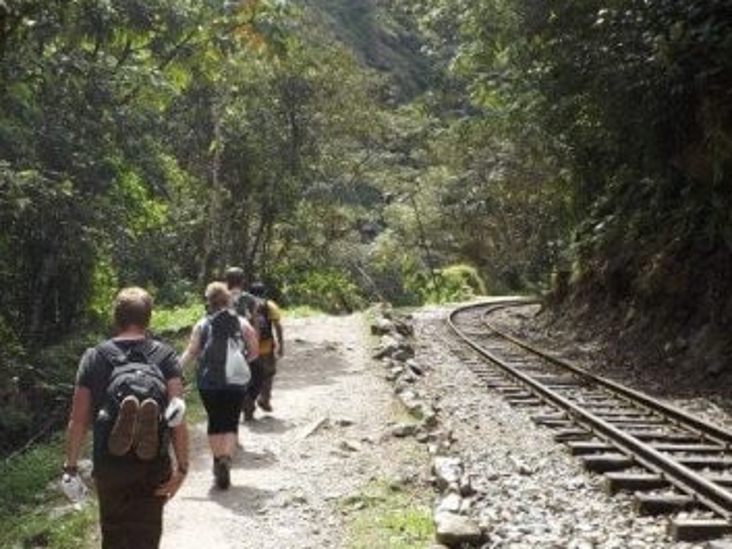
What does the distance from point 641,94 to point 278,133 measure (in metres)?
19.1

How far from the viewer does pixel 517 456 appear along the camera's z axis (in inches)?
367

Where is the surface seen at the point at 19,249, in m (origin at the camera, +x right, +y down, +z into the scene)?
(-5.19, -0.36, 14.79)

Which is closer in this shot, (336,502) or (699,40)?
(336,502)

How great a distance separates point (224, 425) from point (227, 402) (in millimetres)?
237

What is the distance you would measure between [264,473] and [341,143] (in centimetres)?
2595

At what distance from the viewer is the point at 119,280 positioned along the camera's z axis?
61.3 feet

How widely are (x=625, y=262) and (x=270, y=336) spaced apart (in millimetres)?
9051

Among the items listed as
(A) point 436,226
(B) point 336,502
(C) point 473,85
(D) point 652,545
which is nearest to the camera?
(D) point 652,545

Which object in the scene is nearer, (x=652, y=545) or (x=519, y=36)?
(x=652, y=545)

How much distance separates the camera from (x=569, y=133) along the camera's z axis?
19.0 m

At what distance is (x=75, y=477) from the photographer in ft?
17.6

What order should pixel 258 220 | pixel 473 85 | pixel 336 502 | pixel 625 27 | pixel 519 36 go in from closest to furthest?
pixel 336 502 < pixel 625 27 < pixel 519 36 < pixel 473 85 < pixel 258 220

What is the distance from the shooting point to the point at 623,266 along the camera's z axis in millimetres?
18769

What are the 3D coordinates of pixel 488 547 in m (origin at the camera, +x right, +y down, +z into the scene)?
(0.81, 1.83, 6.61)

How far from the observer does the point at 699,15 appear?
43.2 feet

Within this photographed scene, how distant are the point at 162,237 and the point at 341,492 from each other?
1741 cm

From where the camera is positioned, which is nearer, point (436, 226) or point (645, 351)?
point (645, 351)

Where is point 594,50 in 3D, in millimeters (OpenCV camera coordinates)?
(3247, -3181, 14880)

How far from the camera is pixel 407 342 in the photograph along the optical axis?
19.0 m

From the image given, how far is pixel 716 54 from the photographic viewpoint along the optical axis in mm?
12904

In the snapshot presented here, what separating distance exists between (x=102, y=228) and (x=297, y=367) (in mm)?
4388

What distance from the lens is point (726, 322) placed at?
14094 millimetres
